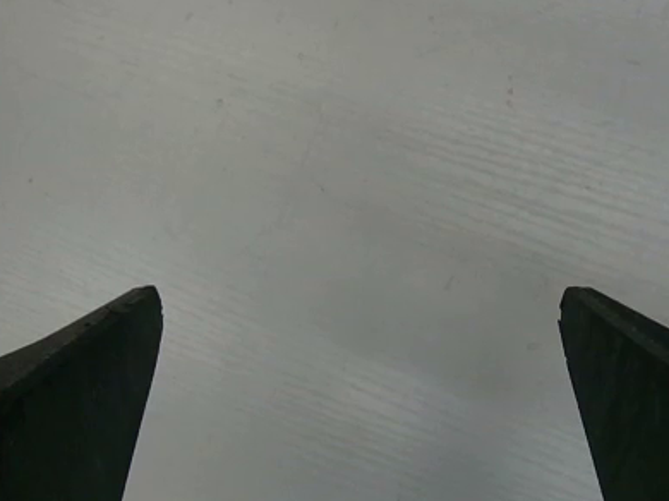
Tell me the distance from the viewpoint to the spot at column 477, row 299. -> 25.9 centimeters
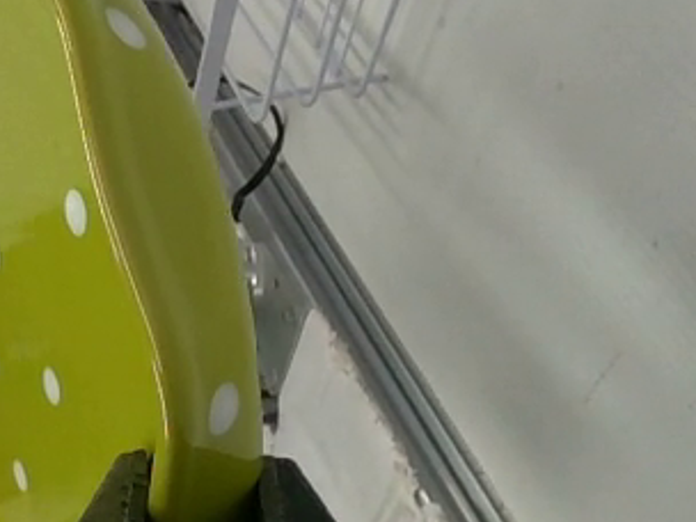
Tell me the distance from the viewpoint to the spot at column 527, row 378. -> 38.8 centimeters
